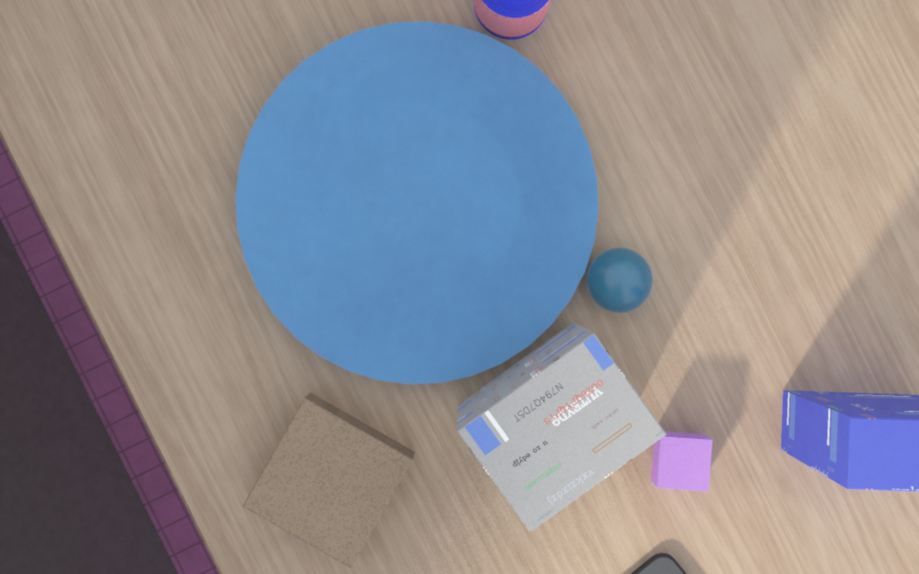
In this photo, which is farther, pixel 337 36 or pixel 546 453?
pixel 337 36

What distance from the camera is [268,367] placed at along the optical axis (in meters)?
1.039

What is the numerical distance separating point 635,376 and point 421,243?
0.167 meters

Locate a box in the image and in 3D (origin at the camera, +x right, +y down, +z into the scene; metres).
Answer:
(556, 424), at (0.054, 0.077, 0.877)

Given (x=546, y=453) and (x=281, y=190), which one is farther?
(x=281, y=190)

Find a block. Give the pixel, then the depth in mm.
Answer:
(682,461), 1006 mm

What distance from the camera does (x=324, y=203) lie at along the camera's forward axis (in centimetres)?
103.3

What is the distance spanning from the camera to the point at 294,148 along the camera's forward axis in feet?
3.364

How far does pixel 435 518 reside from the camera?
3.414 feet

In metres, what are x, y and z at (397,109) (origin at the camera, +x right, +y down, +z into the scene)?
(-0.041, -0.117, 1.032)

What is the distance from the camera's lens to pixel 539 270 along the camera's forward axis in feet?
3.362

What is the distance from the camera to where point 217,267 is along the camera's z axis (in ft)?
3.407

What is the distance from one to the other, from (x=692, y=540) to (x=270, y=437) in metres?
0.289

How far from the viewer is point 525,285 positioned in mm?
1026

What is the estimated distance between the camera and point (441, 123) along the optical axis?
1.032 m

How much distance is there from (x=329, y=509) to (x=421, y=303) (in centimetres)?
14.8

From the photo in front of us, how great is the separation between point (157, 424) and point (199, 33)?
0.261m

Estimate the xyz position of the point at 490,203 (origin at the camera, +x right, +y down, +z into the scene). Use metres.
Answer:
(0.020, -0.055, 1.033)
